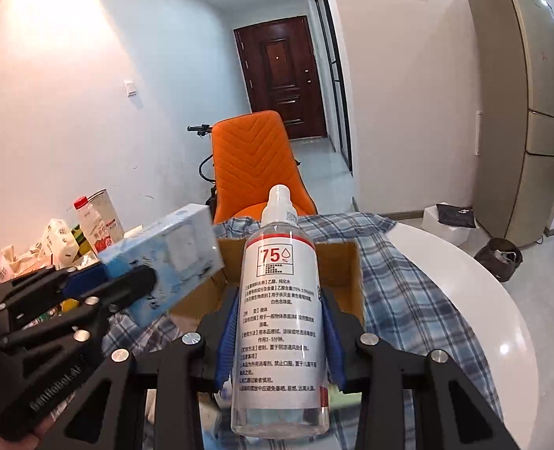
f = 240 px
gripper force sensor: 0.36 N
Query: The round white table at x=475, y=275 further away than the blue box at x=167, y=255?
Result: yes
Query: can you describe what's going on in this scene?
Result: a black gripper with blue inner pads is holding a clear spray bottle with a big 75 on its label, over a table covered with a plaid cloth. another gripper on the left has a light blue box, and there's an open box behind the bottle. further back you can see an orange chair, white walls and a dark brown door.
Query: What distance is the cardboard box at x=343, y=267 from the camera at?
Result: roughly 31.8 cm
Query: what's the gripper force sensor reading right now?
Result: the gripper force sensor reads 0.36 N.
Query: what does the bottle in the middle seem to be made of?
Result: clear plastic
